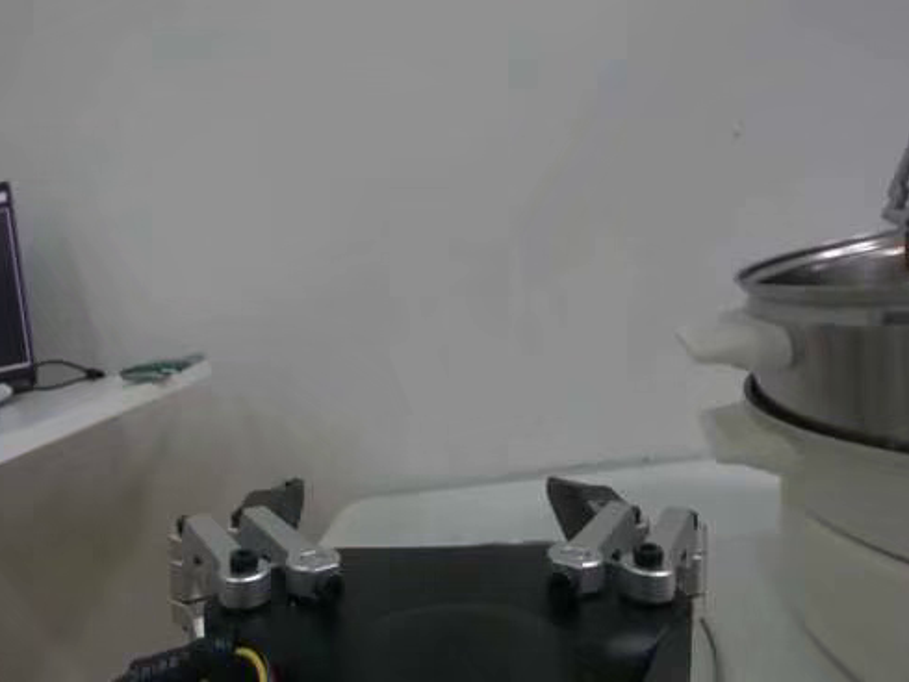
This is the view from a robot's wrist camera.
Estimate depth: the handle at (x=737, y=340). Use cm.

32.7

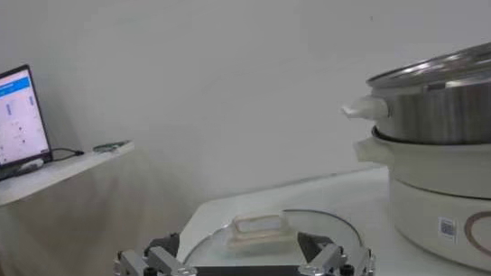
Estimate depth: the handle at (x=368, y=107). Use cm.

36.4

